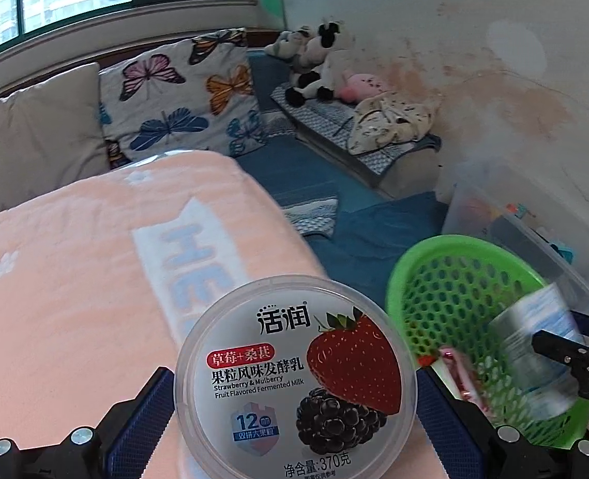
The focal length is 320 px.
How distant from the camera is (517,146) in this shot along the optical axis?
0.716 metres

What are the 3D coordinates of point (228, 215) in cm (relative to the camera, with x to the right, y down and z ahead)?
(-7.2, -2.7, 34.4)

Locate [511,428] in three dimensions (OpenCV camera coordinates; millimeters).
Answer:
(61, 49, 61)

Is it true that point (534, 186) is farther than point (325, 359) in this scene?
Yes

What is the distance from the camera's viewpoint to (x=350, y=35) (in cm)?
105.1

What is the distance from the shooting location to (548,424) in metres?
0.209

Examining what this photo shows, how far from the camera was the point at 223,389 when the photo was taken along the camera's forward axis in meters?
0.097

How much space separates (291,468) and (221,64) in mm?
1153

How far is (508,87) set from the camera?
67.2 centimetres

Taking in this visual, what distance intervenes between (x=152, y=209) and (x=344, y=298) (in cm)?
29.9

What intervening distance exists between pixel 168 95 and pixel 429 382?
1.067 metres

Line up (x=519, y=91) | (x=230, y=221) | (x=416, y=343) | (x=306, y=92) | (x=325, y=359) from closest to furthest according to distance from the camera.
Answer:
(x=325, y=359)
(x=230, y=221)
(x=416, y=343)
(x=519, y=91)
(x=306, y=92)

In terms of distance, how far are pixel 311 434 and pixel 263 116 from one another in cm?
129.1

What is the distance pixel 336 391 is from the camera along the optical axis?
98 millimetres

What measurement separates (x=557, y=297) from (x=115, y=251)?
1.392 ft

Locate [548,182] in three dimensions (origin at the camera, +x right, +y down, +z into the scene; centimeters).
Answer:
(68.9, -18.5, 65.7)

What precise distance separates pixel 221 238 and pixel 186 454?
206 mm

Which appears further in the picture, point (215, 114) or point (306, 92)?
point (306, 92)

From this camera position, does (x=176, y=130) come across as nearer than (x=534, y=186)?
No

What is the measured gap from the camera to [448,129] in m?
0.906

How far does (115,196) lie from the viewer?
0.365 metres

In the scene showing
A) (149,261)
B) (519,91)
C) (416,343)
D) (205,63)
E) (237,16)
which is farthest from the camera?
(237,16)

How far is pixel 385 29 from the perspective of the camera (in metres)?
0.950
